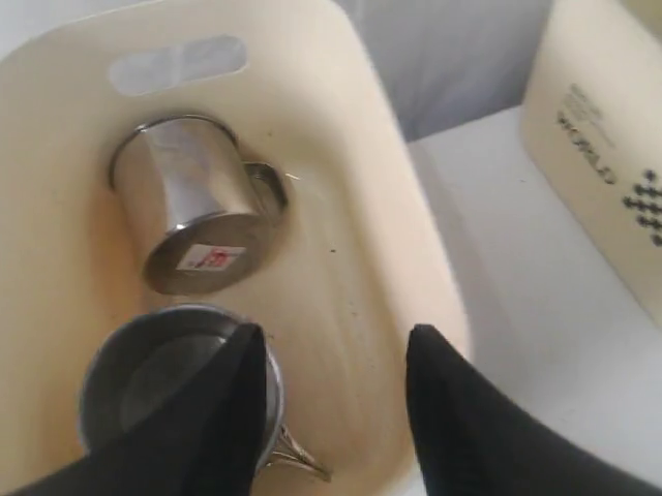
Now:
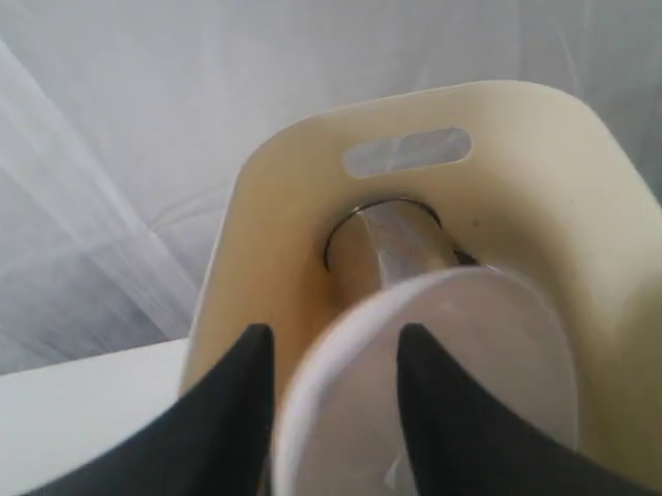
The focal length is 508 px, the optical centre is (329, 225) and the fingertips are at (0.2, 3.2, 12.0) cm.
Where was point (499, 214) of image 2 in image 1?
[289, 124]
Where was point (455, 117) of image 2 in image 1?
[225, 25]
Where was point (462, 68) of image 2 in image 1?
out of view
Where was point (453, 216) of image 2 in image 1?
[247, 128]
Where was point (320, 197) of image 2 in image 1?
[92, 120]
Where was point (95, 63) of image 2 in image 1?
out of view
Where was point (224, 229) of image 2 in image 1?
out of view
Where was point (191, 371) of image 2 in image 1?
out of view
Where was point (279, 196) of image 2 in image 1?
[37, 125]
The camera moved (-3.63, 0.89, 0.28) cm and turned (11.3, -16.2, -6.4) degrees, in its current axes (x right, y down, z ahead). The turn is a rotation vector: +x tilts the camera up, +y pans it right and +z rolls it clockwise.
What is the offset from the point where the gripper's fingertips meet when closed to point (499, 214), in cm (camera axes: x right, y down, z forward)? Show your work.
Match in image 1: (289, 124)
Lens distortion: small
Corrected for the turn = (289, 124) rotated by (-11.3, 16.2, 6.4) degrees = (440, 229)
Parallax in x = 440 - 499 = -59 px
Pixels from centre = 440 - 329 = 111 px
Depth = (focal length * move right - pixels from centre * move ahead) / parallax = (508 * (-3.63) - 111 * 0.28) / (-59) = (-1844.04 - 31.08) / (-59) = -1875.12 / (-59) = 31.8 cm
Right of the camera = (x - centre x) * depth / focal length = (499 - 329) * 31.8 / 508 = 10.6 cm
Down from the camera = (y - centre y) * depth / focal length = (214 - 225) * 31.8 / 508 = -0.7 cm
Offset = (right, down, depth) - fingertips = (10.6, -0.7, 31.8) - (0.2, 3.2, 12.0) = (10.4, -3.9, 19.8) cm
Would the fingertips close on that exact spot? no
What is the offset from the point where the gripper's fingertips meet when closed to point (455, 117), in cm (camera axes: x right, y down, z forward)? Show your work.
Match in image 1: (225, 25)
Lens distortion: small
Corrected for the turn = (225, 25) rotated by (-11.3, 16.2, 6.4) degrees = (388, 134)
Parallax in x = 388 - 455 = -67 px
Pixels from centre = 388 - 329 = 59 px
Depth = (focal length * move right - pixels from centre * move ahead) / parallax = (508 * (-3.63) - 59 * 0.28) / (-67) = (-1844.04 - 16.52) / (-67) = -1860.56 / (-67) = 27.8 cm
Right of the camera = (x - centre x) * depth / focal length = (455 - 329) * 27.8 / 508 = 6.9 cm
Down from the camera = (y - centre y) * depth / focal length = (117 - 225) * 27.8 / 508 = -5.9 cm
Offset = (right, down, depth) - fingertips = (6.9, -5.9, 27.8) - (0.2, 3.2, 12.0) = (6.7, -9.1, 15.8) cm
Would the fingertips close on that exact spot? no
